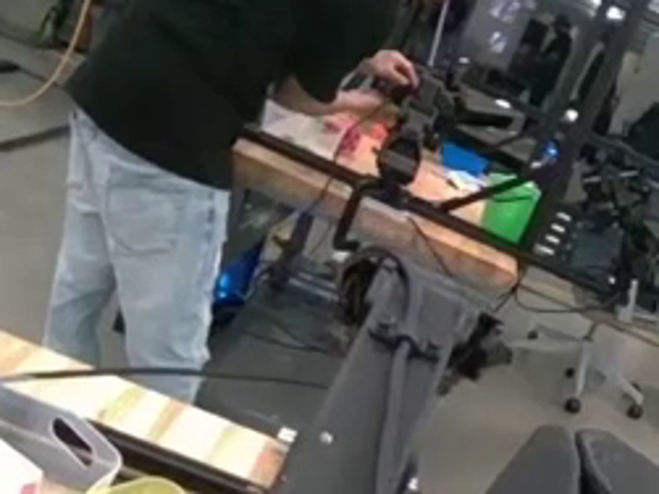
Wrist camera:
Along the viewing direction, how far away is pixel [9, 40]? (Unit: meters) Its depth is about 4.810 meters.
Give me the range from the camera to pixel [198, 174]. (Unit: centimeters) It's roughly 145.0 centimeters from the lens.
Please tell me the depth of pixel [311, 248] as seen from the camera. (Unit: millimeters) It's 3145 millimeters away.
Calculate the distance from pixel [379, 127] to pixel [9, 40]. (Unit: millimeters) Best guess: 3319 millimeters.
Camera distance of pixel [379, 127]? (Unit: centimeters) Close to 206.0 centimeters.
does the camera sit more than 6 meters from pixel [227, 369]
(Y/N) N
